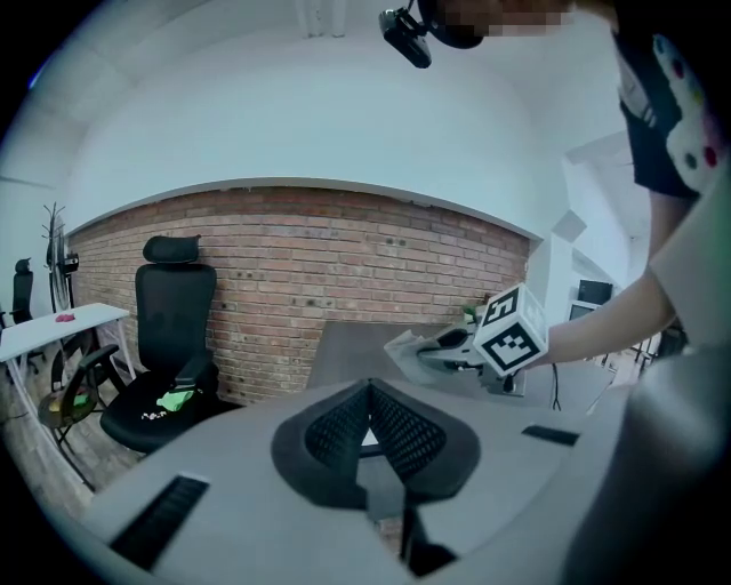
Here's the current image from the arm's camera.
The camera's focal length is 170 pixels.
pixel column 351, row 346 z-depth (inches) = 24.2
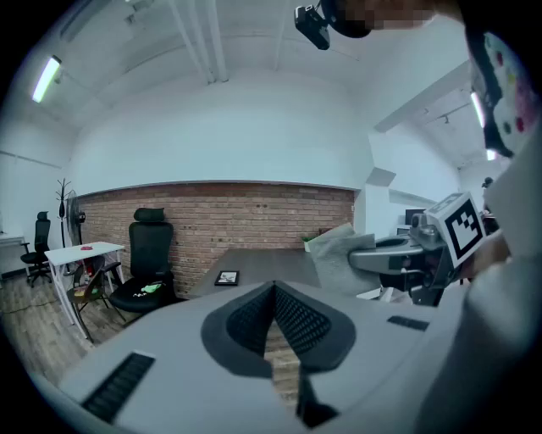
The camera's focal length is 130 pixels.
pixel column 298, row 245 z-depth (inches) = 51.4
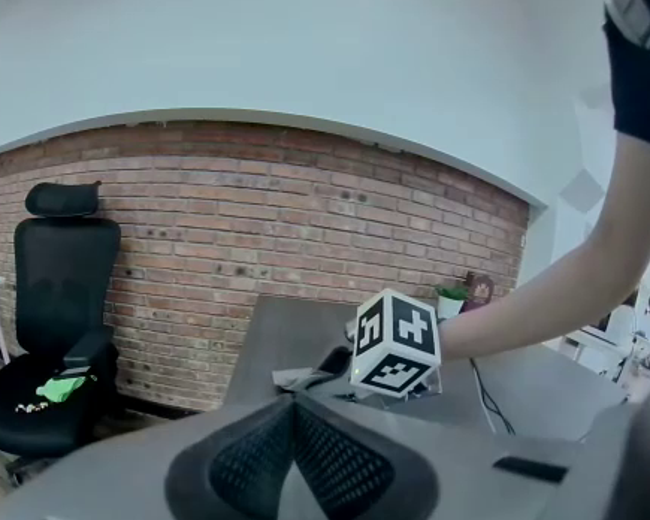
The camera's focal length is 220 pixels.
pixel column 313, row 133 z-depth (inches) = 33.6
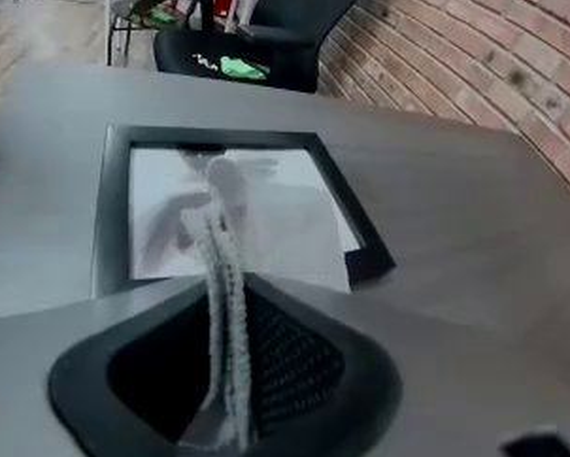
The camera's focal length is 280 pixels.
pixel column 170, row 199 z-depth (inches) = 5.6
